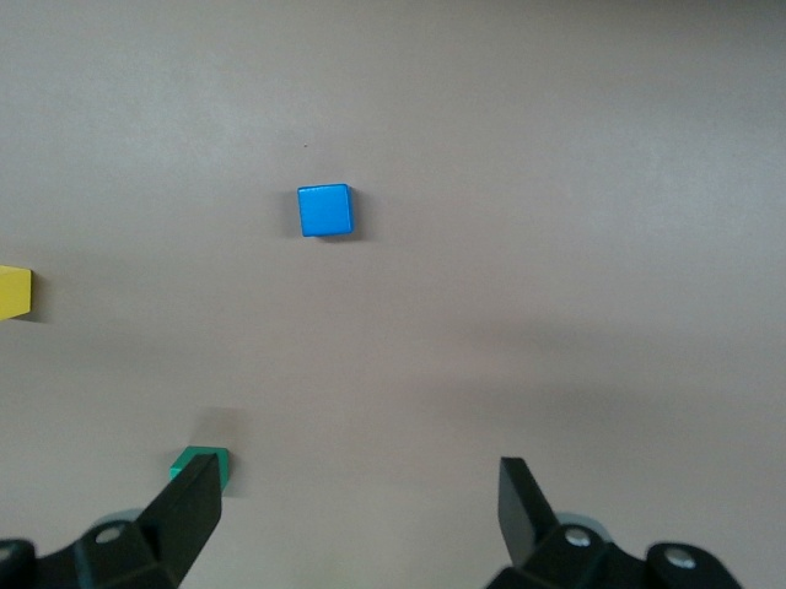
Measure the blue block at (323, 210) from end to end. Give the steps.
Real size ≈ 5.3 cm
Opposite edges: (299, 213), (352, 208)
Size in the image = √((352 − 299)² + (213 − 208)²) = 53 px
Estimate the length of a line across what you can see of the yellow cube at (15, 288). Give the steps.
Real size ≈ 5.3 cm
Opposite edges: (15, 268), (15, 315)
Size in the image = 315 − 268 = 47 px
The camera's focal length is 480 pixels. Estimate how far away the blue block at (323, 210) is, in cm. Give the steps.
Distance from the camera = focal length × real size ÷ size in the image = 480 × 5.3 ÷ 53 = 48.0 cm
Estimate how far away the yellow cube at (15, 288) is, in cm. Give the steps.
Distance from the camera = focal length × real size ÷ size in the image = 480 × 5.3 ÷ 47 = 54.1 cm
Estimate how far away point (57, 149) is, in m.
0.507
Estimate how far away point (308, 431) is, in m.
0.577
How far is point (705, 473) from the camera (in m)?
0.597
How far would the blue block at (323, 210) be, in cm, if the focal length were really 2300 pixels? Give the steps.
Distance from the camera = focal length × real size ÷ size in the image = 2300 × 5.3 ÷ 53 = 230.0 cm
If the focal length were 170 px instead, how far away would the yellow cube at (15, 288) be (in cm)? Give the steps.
Distance from the camera = focal length × real size ÷ size in the image = 170 × 5.3 ÷ 47 = 19.2 cm
